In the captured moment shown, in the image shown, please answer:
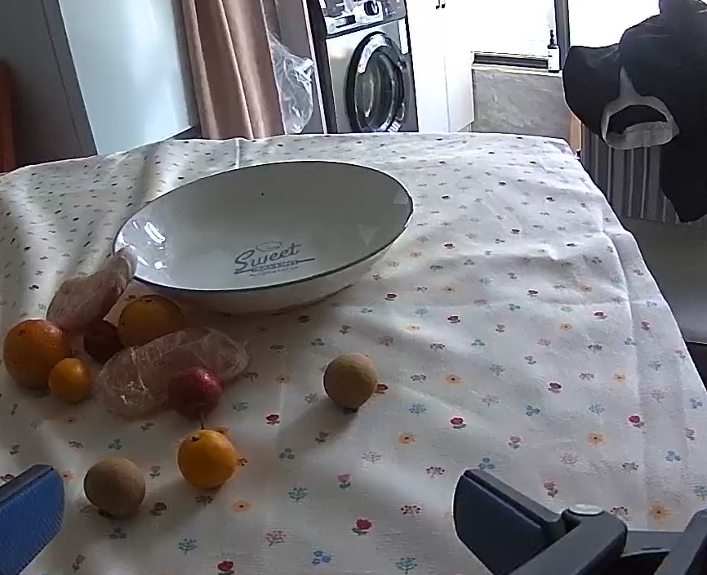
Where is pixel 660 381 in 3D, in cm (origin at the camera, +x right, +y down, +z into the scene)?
(16.1, 4.5, 28.4)

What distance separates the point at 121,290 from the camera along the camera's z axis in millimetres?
335

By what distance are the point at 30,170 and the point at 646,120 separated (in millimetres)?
1136

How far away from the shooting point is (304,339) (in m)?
0.342

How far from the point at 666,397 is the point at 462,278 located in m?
0.155

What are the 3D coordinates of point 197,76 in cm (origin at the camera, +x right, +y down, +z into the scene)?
(-35.6, -50.9, 136.0)

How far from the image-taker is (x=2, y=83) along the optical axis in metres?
1.124

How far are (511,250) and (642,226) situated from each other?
0.849 m

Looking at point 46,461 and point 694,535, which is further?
point 46,461

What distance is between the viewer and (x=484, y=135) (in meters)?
0.644

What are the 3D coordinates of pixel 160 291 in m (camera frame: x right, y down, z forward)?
(-0.110, 0.002, 0.338)

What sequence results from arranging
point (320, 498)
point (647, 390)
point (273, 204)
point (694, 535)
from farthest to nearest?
point (273, 204), point (647, 390), point (320, 498), point (694, 535)

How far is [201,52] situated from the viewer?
53.42 inches

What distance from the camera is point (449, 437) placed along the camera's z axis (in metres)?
0.267

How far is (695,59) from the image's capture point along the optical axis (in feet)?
3.355

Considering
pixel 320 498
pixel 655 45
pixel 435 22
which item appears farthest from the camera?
pixel 435 22

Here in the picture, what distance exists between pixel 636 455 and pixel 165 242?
34.1cm

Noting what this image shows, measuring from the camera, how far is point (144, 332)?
322mm

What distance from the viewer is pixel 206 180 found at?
47.9cm

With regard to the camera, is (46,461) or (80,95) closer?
(46,461)

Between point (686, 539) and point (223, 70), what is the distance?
1.472 meters

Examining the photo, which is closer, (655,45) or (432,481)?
(432,481)

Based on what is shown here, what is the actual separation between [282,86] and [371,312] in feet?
4.712
